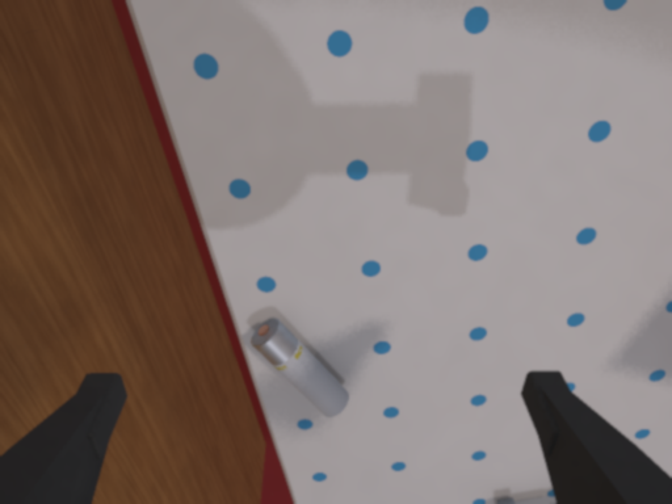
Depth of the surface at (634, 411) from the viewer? about 24.2 cm
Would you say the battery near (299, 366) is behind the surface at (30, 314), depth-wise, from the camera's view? no
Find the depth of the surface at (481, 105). about 16.2 cm
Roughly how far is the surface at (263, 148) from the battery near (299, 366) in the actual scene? about 8.7 cm
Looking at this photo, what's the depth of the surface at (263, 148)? about 16.6 cm
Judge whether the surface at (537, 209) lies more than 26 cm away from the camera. no
